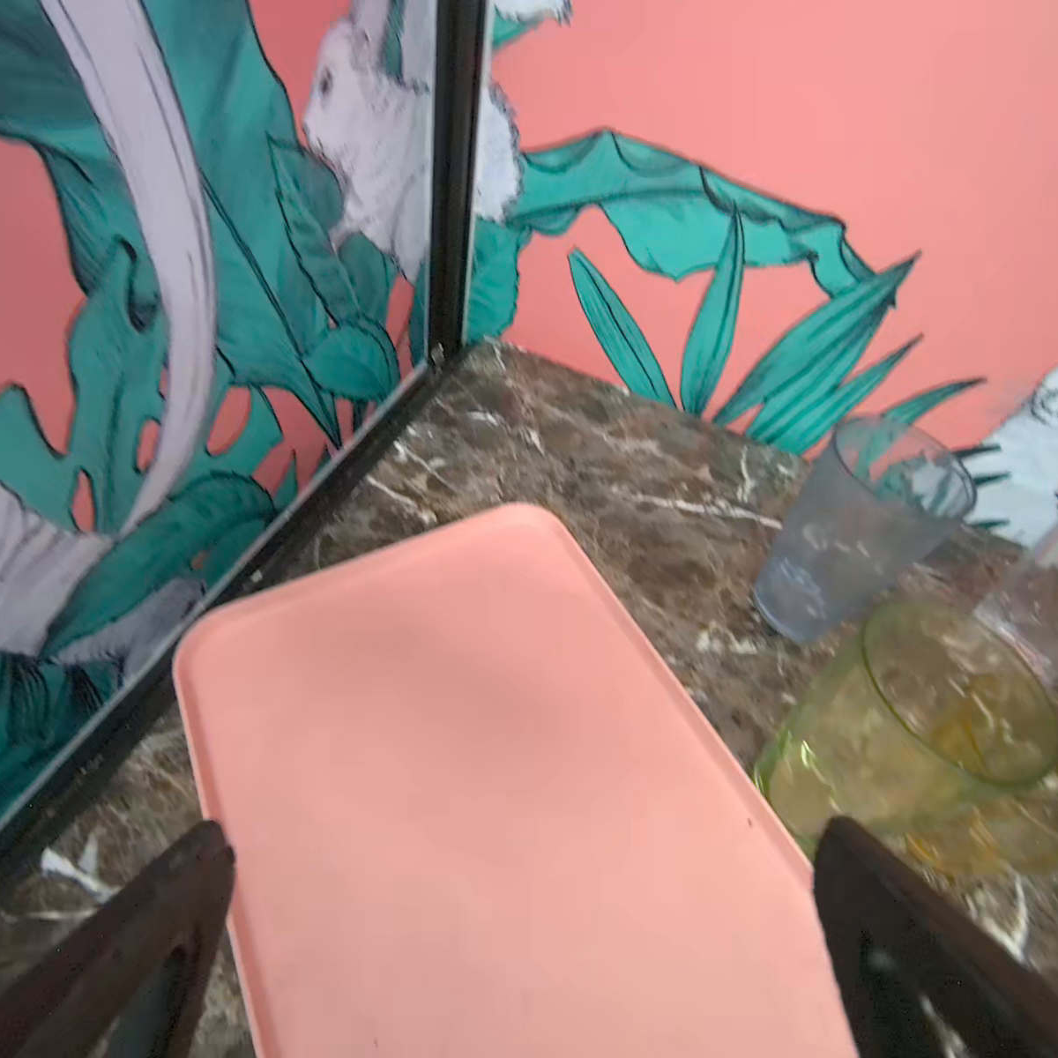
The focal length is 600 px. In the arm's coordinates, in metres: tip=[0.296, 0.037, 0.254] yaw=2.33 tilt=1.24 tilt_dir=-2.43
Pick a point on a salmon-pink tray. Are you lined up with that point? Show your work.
Salmon-pink tray: pixel (525, 875)
Spot straight below the gripper: (424, 1035)
Offset right in the picture ≈ 0.047 m
Offset up in the picture ≈ 0.061 m
Picture right, in the arm's axes = (cos(yaw), sin(yaw)) = (cos(2.33), sin(2.33)) = (-0.688, 0.725)
Picture up, in the arm's axes = (-sin(yaw), cos(yaw)) = (-0.725, -0.688)
Move = offset right · picture right + offset up · picture up = 0.047 · (-0.688, 0.725) + 0.061 · (-0.725, -0.688) = (-0.077, -0.008) m
New position = tip + move = (0.296, 0.037) + (-0.077, -0.008) = (0.219, 0.029) m
Length of the move = √((-0.077)² + (-0.008)²) = 0.077 m
Lined up (within 0.02 m)? 0.077 ≥ 0.02, so no
